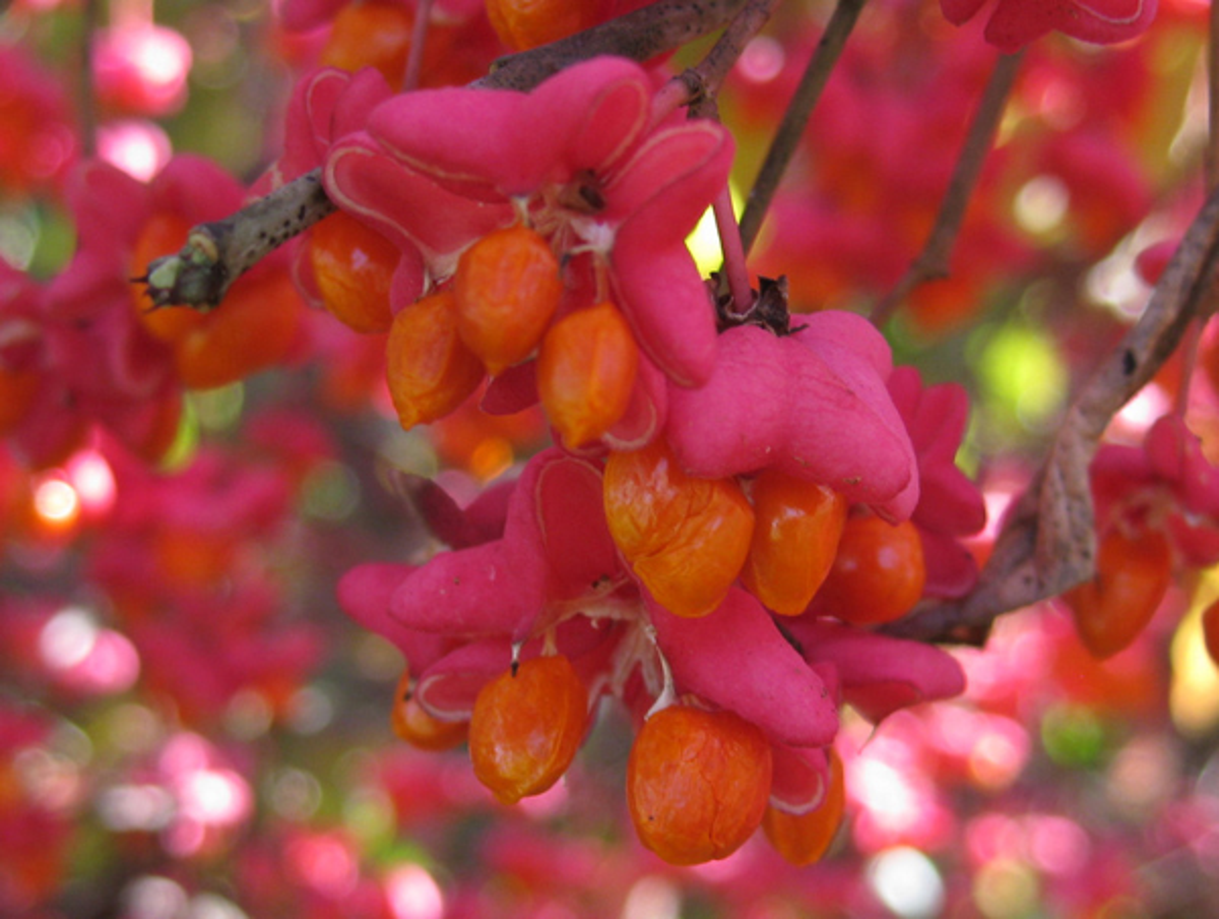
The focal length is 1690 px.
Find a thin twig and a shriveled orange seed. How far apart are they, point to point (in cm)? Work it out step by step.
Thin twig: at (955, 190), depth ≈ 10.9 cm
Shriveled orange seed: at (677, 527), depth ≈ 6.9 cm
Difference across the image ≈ 2.8 cm
Depth difference = 10.9 - 6.9 = 4.0 cm
Distance = √(difference across the image² + depth difference²) = √(2.8² + 4.0²) = 4.9 cm
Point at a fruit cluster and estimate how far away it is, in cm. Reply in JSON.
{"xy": [645, 474], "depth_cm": 6.9}
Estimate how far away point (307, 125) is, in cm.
8.1
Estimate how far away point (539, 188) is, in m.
0.07
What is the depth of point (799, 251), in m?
0.16
